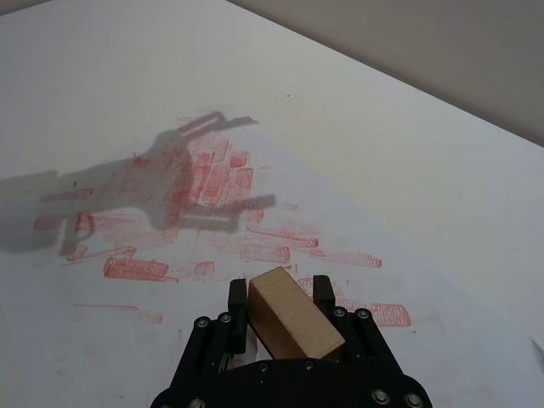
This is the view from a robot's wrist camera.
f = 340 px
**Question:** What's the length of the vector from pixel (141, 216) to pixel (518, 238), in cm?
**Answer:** 23.5

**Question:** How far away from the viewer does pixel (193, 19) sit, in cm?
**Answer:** 37.9

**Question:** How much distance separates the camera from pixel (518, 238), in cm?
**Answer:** 19.7

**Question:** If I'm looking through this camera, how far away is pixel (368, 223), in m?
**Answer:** 0.209

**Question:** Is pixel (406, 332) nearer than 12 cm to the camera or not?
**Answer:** No.

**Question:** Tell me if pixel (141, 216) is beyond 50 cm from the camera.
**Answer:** No.

